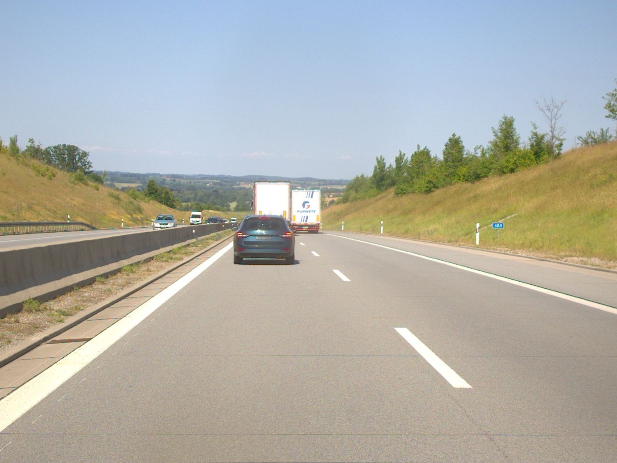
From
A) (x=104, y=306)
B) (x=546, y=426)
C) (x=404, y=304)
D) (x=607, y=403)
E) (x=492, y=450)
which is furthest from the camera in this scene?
(x=404, y=304)

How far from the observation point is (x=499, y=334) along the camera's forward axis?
16.7 m

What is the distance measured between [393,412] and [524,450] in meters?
1.76

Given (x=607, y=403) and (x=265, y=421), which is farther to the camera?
(x=607, y=403)

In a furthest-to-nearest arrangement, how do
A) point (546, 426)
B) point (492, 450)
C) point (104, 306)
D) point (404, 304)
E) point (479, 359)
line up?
point (404, 304), point (104, 306), point (479, 359), point (546, 426), point (492, 450)

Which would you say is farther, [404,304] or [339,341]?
[404,304]

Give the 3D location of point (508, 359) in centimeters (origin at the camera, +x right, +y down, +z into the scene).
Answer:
(209, 133, 1383)

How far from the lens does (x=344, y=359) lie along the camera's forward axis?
1368 centimetres

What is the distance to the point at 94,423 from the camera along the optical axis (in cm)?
945

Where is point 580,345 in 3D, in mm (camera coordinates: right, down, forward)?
(3151, 1308, 15320)

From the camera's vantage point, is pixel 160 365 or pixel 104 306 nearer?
pixel 160 365

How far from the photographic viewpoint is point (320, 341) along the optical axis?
1558 centimetres

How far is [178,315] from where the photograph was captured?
19118mm

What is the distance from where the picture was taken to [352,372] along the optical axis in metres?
12.7

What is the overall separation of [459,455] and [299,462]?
1.03m

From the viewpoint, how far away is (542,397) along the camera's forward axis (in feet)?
36.1

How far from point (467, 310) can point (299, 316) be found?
3014mm

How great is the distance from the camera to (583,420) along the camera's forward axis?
32.0 feet

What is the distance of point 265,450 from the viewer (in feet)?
27.8

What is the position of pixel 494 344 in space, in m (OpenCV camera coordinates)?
(2.16, 1.30, 15.38)

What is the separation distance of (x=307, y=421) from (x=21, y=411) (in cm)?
220

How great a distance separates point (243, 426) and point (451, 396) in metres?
2.30

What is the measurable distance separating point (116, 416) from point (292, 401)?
1510mm
